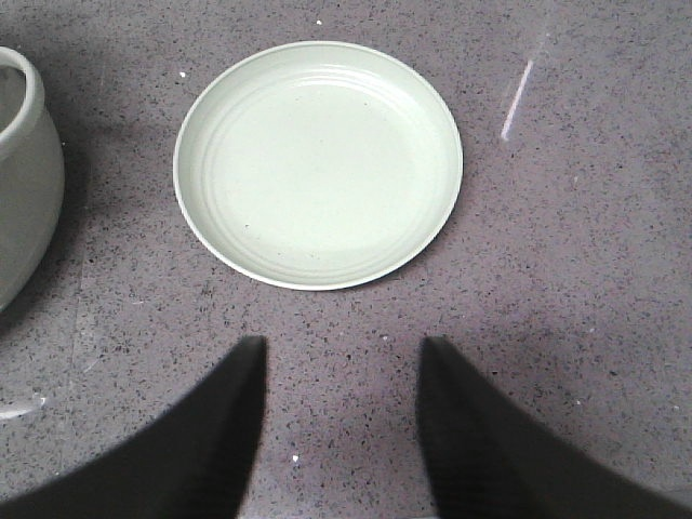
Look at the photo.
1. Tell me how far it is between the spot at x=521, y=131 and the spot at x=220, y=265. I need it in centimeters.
24.4 centimeters or so.
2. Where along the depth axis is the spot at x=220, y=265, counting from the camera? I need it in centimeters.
Its depth is about 36.4 centimeters.
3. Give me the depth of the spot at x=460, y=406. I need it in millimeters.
About 88 millimeters from the camera.
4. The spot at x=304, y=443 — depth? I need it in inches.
It's 12.6 inches away.
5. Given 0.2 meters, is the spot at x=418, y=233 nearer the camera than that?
nope
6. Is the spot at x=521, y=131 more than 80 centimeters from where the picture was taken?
nope
